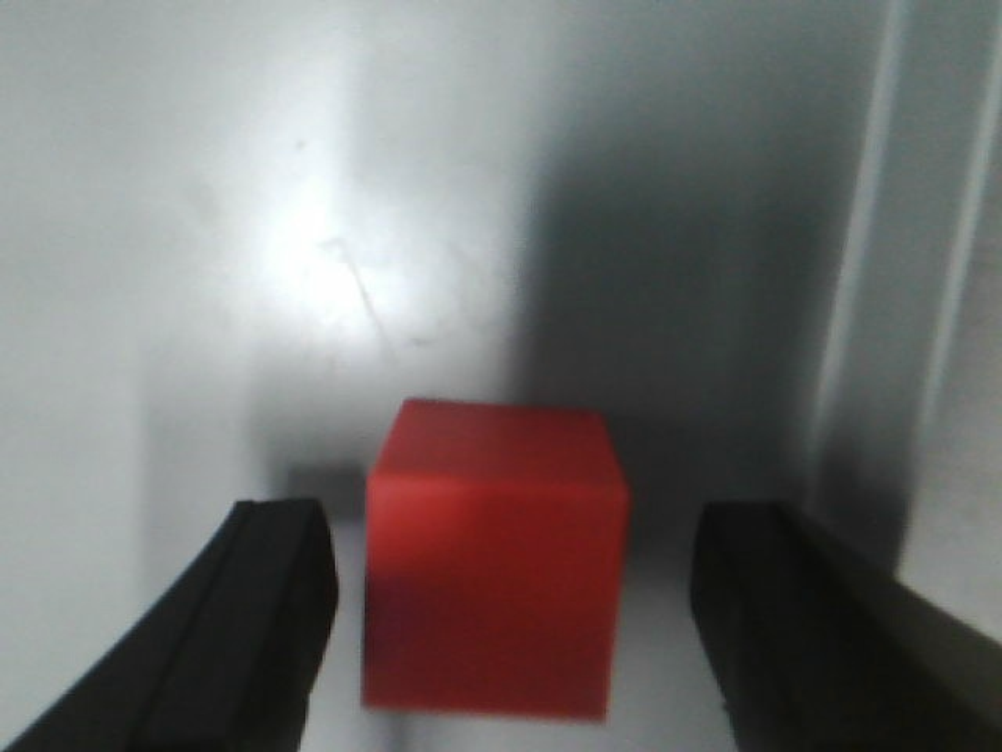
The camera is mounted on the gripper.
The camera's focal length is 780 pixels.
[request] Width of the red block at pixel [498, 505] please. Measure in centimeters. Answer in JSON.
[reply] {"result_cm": 3.3}
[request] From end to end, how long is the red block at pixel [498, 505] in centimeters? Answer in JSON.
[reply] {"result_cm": 4.8}
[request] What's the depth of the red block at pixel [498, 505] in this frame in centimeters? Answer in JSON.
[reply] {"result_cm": 10.1}
